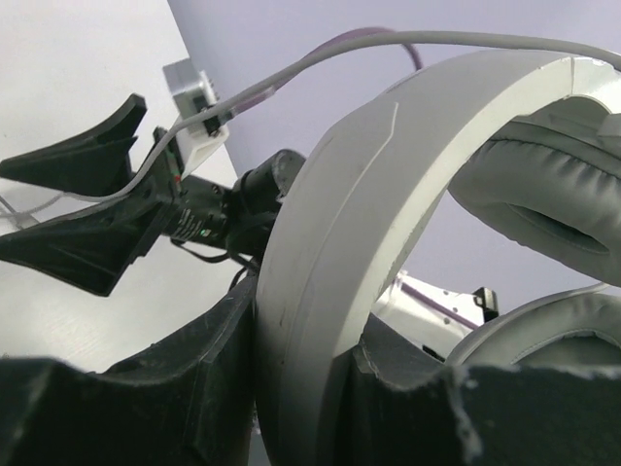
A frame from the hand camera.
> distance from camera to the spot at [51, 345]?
About 46.0 centimeters.
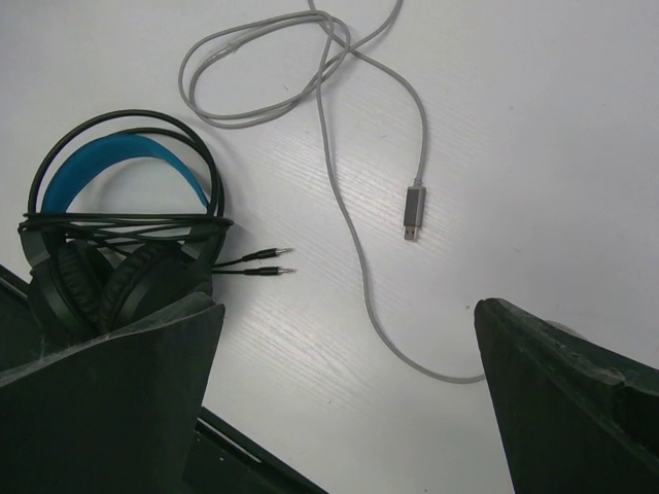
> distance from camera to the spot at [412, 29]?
About 40.9 centimeters.
